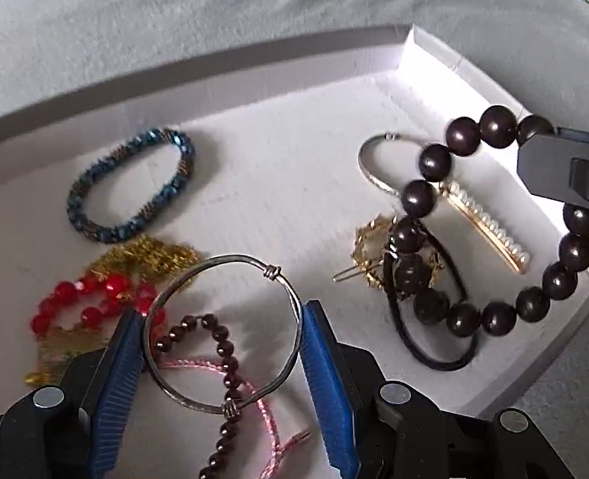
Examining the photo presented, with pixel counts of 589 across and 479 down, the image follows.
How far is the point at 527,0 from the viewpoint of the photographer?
1.576 ft

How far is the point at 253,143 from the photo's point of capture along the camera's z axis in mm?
200

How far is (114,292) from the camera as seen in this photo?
0.457 feet

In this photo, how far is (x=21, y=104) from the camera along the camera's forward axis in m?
0.207

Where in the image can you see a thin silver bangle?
[271, 272]

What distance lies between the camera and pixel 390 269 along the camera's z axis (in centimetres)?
15.6

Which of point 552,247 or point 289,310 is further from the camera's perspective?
point 552,247

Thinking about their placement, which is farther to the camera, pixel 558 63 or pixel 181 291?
pixel 558 63

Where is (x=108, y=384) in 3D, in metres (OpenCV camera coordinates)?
(-0.039, 0.032, 0.079)

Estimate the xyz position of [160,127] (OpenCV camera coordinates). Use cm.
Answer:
(-6.6, -5.7, 19.6)

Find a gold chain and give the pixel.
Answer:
(150,255)

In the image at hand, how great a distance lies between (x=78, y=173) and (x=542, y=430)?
236 millimetres

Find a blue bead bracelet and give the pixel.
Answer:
[130, 187]

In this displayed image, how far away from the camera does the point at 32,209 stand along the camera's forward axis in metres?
0.159

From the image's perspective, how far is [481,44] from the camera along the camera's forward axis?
0.334 m

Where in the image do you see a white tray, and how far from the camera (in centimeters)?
(278,86), 21.9 centimeters

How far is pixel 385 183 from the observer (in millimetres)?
195

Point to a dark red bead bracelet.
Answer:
(218,457)

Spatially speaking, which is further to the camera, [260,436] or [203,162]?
[203,162]

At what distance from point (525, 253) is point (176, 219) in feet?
0.537

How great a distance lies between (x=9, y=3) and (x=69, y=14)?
99 millimetres

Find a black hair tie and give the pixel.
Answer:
(433,349)

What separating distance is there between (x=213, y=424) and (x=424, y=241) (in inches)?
4.16
